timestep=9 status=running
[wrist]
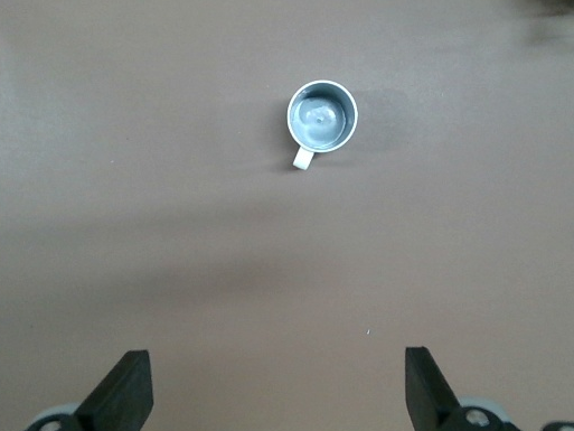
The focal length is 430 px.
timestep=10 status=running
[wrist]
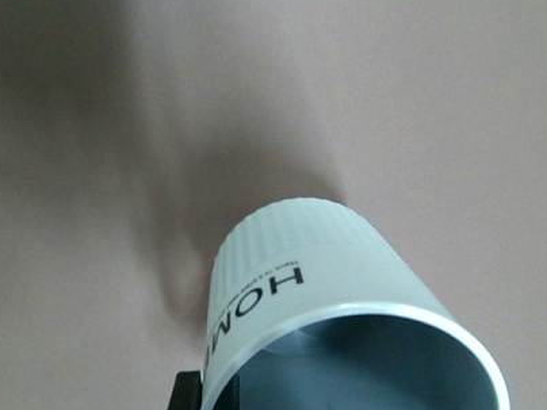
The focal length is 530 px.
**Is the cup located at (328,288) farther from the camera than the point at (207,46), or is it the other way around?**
Looks like the point at (207,46).

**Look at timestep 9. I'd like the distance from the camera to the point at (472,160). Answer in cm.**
Its depth is about 58.9 cm.

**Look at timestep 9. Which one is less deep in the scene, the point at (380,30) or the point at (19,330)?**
The point at (380,30) is nearer.

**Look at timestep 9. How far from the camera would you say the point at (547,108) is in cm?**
Maybe 57.2 cm.

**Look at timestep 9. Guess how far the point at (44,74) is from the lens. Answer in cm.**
59.4 cm or so.

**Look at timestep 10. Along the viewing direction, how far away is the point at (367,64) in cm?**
About 24.7 cm from the camera.

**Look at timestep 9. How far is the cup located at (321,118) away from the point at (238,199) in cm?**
The distance is about 16.2 cm.

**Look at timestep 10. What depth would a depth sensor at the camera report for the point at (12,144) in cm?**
I'd say 22.9 cm.

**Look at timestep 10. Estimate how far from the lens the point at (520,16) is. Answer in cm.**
I'd say 25.4 cm.

